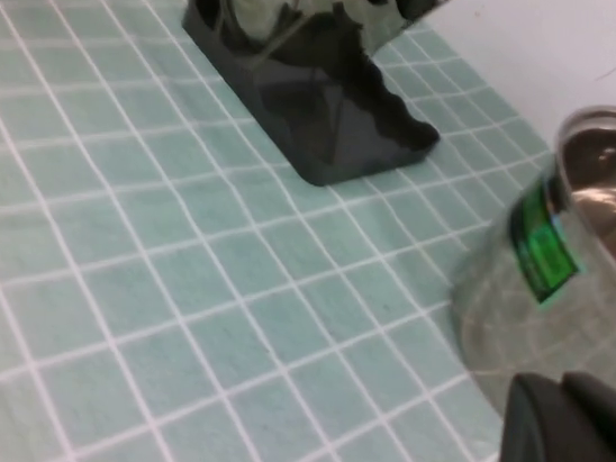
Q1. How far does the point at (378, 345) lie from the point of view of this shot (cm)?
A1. 42.7 centimeters

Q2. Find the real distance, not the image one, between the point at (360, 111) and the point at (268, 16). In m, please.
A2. 0.128 meters

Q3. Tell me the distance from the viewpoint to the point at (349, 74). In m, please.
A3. 0.625 meters

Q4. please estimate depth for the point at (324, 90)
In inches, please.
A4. 23.9 inches

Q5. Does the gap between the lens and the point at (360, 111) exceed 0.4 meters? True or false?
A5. True

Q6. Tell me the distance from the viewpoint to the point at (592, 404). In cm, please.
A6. 10.2 centimeters

